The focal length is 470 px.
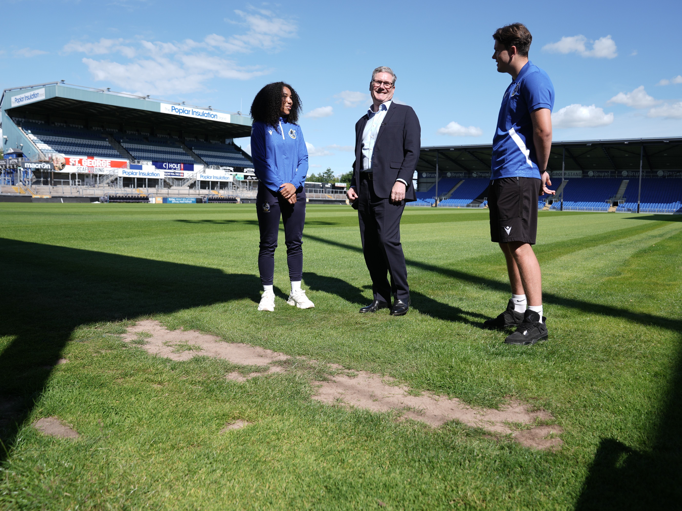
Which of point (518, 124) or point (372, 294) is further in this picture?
point (372, 294)

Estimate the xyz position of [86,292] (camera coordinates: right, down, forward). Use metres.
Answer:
(-2.30, 0.34, 4.27)

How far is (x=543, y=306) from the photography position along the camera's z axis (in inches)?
160

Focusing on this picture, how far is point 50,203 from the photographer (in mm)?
32331

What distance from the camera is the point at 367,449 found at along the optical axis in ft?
5.40

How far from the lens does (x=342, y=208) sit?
33.8m

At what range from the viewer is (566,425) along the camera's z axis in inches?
72.0

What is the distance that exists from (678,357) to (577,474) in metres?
1.58

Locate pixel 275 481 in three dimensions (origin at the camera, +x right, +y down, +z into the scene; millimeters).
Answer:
(-204, 704, 1458)

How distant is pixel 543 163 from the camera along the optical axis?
306 centimetres

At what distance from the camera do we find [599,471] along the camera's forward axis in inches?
59.1

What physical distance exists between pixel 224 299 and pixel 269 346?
4.81 feet

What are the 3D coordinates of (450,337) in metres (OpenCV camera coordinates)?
(0.72, 0.54, 3.07)

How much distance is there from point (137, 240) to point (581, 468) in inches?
351

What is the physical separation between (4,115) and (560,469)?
65.8 m

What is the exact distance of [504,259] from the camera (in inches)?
286

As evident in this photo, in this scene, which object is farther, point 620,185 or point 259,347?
point 620,185

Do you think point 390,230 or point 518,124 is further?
point 390,230

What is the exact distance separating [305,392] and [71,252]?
6.23m

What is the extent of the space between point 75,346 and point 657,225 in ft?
73.2

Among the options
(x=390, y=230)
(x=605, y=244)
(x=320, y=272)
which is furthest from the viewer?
(x=605, y=244)

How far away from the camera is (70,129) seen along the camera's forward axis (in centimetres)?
5357

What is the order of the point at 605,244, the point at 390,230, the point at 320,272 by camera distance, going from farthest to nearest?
the point at 605,244
the point at 320,272
the point at 390,230
